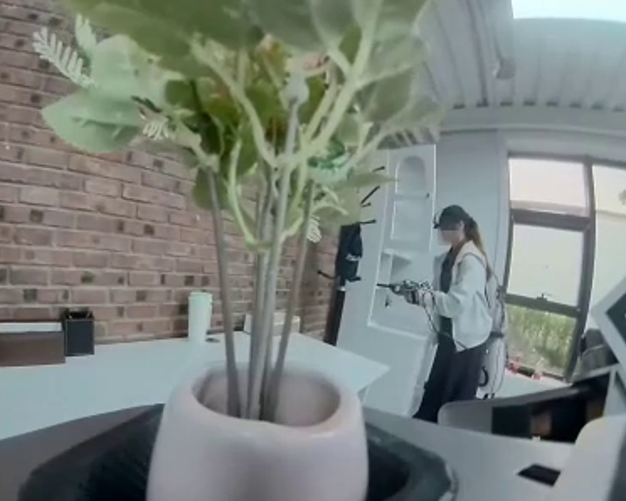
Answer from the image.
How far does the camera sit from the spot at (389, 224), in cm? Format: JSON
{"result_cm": 166.8}
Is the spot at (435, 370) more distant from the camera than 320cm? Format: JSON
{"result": false}
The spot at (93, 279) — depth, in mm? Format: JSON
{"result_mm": 587}
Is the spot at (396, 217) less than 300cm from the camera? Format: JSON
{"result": true}
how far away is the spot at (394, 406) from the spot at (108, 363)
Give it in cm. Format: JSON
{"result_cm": 157.0}
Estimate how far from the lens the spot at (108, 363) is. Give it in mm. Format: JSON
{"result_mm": 501}
